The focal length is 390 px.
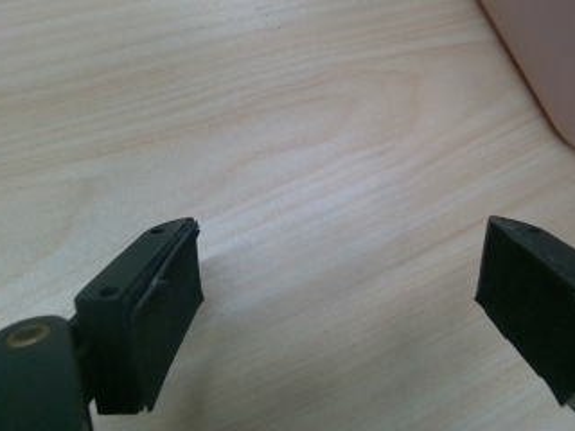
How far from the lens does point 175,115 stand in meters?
0.136

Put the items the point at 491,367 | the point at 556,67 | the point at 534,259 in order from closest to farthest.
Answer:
the point at 534,259 → the point at 491,367 → the point at 556,67

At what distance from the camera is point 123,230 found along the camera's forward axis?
4.84 inches

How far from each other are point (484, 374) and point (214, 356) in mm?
86

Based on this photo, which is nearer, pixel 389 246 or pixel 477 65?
pixel 389 246

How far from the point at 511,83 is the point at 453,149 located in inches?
1.76

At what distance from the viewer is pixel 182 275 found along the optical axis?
0.285 ft

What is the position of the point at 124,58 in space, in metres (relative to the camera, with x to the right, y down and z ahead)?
(-0.058, -0.056, 0.140)

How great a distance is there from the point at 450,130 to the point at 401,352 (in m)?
0.086

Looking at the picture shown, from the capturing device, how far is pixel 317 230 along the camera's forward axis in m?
0.131

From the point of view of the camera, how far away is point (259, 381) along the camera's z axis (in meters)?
0.116

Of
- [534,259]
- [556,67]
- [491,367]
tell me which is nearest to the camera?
[534,259]

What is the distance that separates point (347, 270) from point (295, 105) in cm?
6.3

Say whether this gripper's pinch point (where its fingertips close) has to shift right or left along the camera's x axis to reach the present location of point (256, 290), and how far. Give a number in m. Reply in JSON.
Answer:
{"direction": "left", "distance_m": 0.024}

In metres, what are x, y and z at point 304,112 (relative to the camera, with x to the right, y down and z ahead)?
(0.006, -0.038, 0.143)

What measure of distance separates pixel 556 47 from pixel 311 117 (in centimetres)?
9.7

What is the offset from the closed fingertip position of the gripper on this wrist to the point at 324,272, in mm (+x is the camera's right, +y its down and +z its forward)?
(-2, 11, 14)

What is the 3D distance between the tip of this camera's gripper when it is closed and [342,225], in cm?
2.1

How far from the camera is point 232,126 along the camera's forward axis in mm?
138

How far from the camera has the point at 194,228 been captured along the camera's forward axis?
0.311 feet

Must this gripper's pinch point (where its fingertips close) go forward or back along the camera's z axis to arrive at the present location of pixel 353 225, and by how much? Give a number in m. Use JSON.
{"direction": "forward", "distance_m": 0.020}

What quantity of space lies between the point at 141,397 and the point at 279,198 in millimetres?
78

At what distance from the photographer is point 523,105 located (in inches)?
6.18

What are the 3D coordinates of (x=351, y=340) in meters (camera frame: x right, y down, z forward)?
(0.020, 0.039, 0.122)

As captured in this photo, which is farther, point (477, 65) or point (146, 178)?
point (477, 65)

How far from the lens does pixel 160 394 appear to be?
112mm

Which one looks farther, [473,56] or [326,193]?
[473,56]
